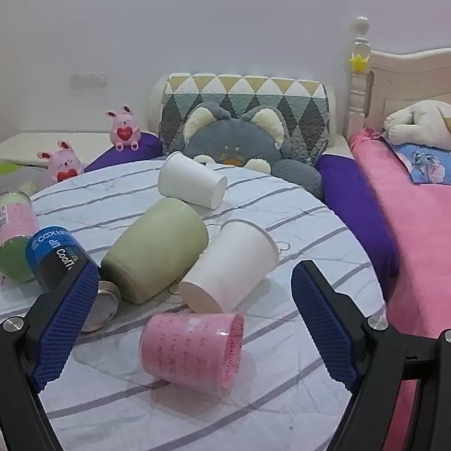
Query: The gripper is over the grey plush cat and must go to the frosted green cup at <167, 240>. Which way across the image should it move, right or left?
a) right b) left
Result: b
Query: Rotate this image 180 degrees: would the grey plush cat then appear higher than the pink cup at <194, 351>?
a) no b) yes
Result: a
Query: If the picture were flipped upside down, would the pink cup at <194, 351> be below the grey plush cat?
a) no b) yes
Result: a
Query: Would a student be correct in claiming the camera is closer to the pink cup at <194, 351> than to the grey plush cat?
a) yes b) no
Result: a
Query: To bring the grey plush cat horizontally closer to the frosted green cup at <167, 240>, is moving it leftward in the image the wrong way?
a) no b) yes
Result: a
